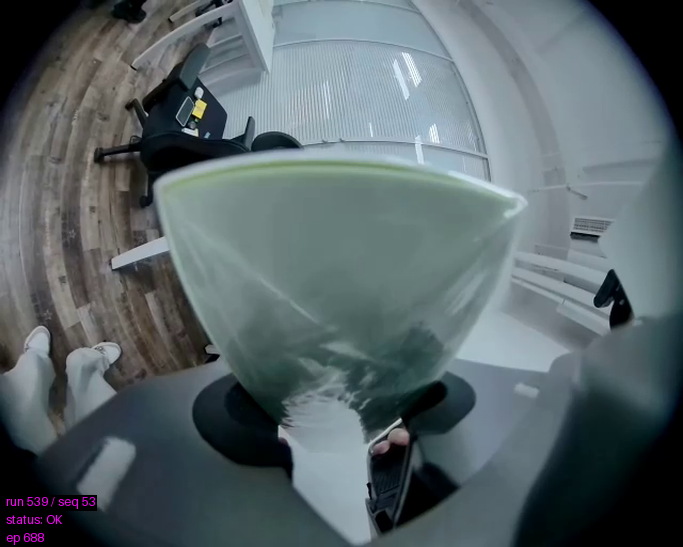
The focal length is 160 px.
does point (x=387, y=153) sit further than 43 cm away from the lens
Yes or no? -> yes
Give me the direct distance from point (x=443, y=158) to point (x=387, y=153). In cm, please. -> 42.2 cm
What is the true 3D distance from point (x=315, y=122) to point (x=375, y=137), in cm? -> 38.1 cm
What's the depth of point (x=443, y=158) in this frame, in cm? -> 87.0 cm
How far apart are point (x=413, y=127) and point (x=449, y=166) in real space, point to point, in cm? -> 36.6 cm
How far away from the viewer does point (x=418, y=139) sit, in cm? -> 82.8 cm
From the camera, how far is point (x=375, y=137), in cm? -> 81.9 cm
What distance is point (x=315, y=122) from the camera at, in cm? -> 77.7 cm
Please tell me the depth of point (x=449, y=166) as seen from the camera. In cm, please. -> 88.4 cm
